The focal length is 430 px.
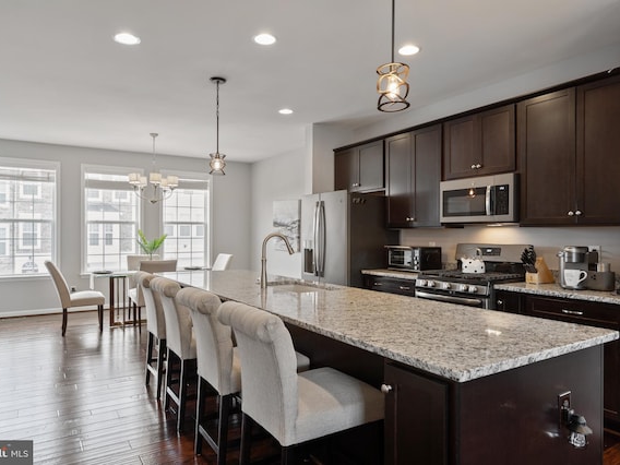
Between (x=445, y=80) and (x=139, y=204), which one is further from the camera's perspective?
(x=139, y=204)

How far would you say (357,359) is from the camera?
6.86ft

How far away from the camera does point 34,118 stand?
527 centimetres

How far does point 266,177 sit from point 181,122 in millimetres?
2740

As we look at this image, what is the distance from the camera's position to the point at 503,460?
1334 mm

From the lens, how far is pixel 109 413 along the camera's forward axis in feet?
10.0

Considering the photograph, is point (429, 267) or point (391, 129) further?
point (391, 129)

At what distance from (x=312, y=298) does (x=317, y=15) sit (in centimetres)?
182

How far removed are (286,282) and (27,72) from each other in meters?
2.94

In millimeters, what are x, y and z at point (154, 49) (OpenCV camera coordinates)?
(-1193, -1401, 3309)

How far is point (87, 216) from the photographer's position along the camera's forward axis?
23.2ft

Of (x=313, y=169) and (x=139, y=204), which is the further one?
(x=139, y=204)

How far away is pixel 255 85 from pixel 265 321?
313 cm

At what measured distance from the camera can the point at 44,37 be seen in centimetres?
310

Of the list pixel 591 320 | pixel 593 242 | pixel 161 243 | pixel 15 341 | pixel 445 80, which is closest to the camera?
pixel 591 320

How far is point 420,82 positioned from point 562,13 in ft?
4.55

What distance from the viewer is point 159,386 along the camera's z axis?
10.9 ft

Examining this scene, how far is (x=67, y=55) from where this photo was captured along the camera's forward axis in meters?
3.41

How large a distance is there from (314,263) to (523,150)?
8.44 feet

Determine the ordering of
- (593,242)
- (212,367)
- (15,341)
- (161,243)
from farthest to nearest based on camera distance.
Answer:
(161,243) → (15,341) → (593,242) → (212,367)

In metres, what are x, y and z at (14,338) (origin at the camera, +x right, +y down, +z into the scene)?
(-3.56, 1.28, 5.19)

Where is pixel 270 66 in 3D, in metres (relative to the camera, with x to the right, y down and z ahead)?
(-0.34, -1.41, 3.66)

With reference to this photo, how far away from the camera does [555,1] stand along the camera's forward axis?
2650mm
